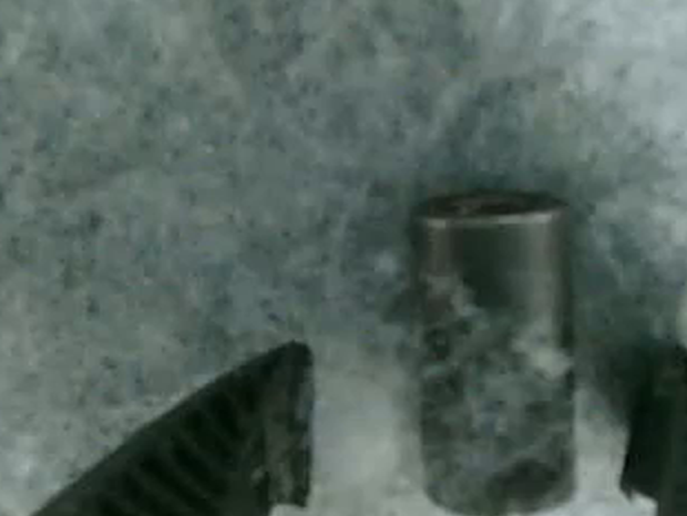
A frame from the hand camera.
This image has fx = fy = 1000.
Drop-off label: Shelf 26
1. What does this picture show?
It shows a blurry close view of a metallic cylinder on a speckled grey surface, with dark gripper fingers on either side.
2. Could you tell me how far apart the point at (493, 351) and the spot at pixel (424, 291) really are (inches)?
0.4 inches
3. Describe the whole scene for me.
A shiny metallic cylinder stands upright on a mottled grey surface, and its side reflects the surface around it. Dark gripper fingers reach in from the lower left and lower right edges, and the left one has ridges. The picture is somewhat blurry.
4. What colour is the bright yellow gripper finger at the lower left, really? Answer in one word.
Black
5. Give the depth of the point at (493, 351) relative to the camera. (Unit: inches)
4.3 inches
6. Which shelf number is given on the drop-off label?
The drop-off label gives shelf 26.
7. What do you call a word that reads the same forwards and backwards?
A word that reads the same in both directions is called a palindrome.
